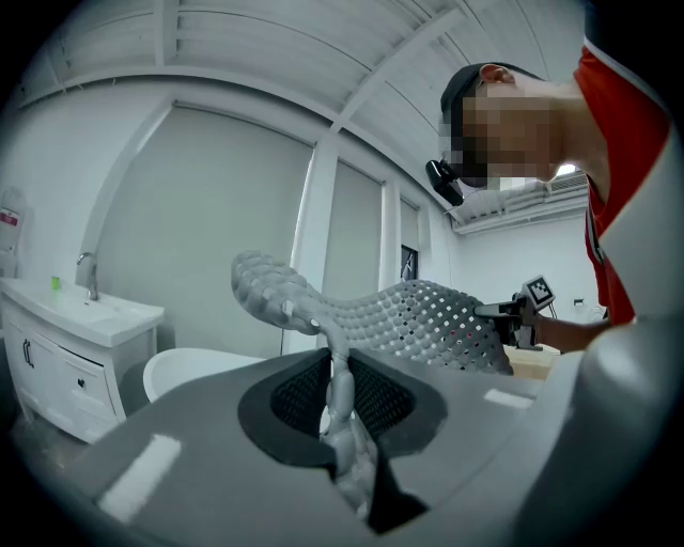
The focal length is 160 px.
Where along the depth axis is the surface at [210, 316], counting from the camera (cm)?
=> About 92.7 centimeters.
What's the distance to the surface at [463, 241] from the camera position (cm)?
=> It's roughly 289.4 centimeters from the lens.
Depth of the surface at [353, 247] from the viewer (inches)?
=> Close to 61.6 inches.
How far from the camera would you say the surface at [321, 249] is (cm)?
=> Maybe 121.4 centimeters.
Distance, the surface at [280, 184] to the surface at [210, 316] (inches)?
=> Somewhere around 44.9 inches.
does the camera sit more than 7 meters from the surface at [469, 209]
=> nope
